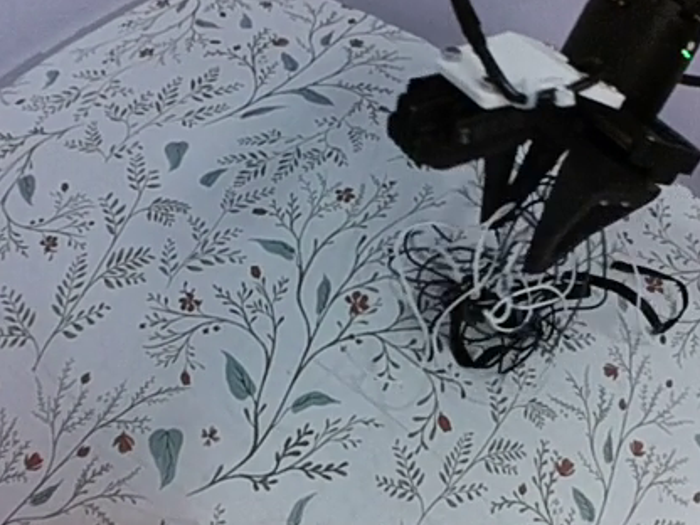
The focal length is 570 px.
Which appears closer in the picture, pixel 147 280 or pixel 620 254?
pixel 147 280

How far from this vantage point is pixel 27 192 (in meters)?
0.38

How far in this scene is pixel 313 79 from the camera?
0.49 metres

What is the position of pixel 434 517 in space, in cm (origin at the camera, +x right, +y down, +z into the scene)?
(4.4, 13.9, 29.0)

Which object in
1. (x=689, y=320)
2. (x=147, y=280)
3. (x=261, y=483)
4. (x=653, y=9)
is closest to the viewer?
(x=653, y=9)

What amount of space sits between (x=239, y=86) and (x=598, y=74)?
327 millimetres

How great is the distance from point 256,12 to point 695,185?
50.3cm

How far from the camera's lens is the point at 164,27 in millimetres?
515

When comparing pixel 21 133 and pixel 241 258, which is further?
pixel 21 133

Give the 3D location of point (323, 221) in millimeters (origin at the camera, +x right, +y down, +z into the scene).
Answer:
(-18, -29, 399)

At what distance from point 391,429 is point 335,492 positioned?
4.9 centimetres

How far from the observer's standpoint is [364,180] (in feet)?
1.40

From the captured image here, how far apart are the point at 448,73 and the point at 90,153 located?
0.32 meters

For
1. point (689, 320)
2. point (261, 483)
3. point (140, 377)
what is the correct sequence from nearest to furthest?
1. point (261, 483)
2. point (140, 377)
3. point (689, 320)

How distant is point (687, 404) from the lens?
345 millimetres

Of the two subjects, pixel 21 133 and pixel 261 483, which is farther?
pixel 21 133

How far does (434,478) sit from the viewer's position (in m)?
0.30

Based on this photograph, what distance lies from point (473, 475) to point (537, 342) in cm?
10.4

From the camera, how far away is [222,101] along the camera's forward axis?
460 mm

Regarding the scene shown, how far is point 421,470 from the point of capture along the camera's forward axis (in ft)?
1.00

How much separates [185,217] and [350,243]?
0.380 feet

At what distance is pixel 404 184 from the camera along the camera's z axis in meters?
0.43

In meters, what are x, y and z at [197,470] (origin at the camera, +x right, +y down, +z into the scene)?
(-0.084, 0.111, 0.290)
